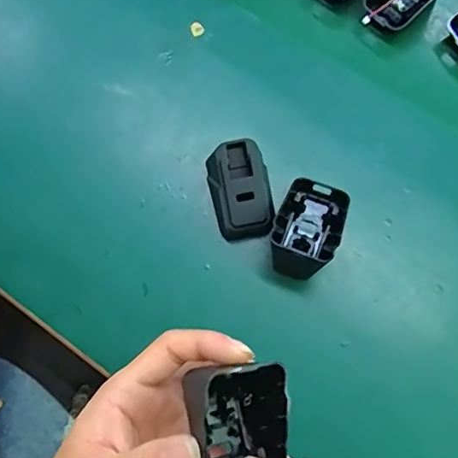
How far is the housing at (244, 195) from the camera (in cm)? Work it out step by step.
Endpoints: (229, 141), (250, 238)
Actual size ~ 7.1 cm
Size in pixels = sqrt((250 - 229)**2 + (238 - 141)**2) = 99 px
Focal length ~ 530 px
Distance = focal length * actual size / size in pixels = 530 * 7.1 / 99 = 38.0 cm
